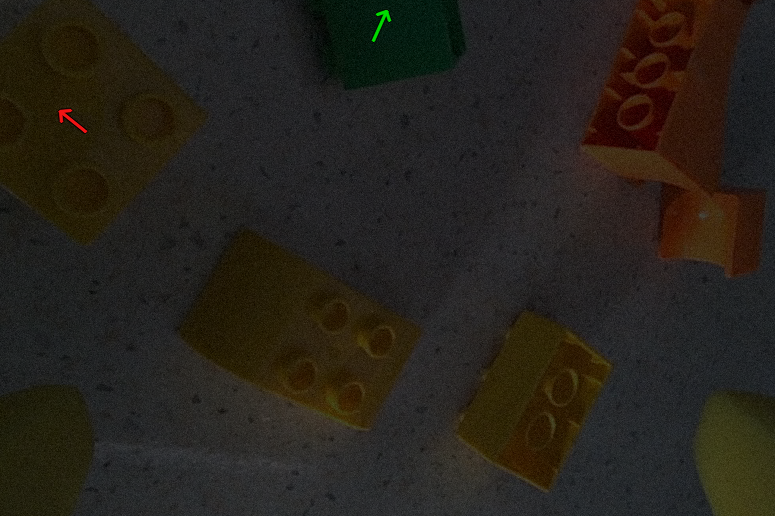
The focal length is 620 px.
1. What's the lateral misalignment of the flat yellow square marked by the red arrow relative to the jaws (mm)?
My estimate is 53 mm to the left.
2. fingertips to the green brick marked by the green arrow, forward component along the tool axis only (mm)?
It's 81 mm.
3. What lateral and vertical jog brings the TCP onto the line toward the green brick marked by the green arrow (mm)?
Jog 2 mm to the left and 45 mm up.
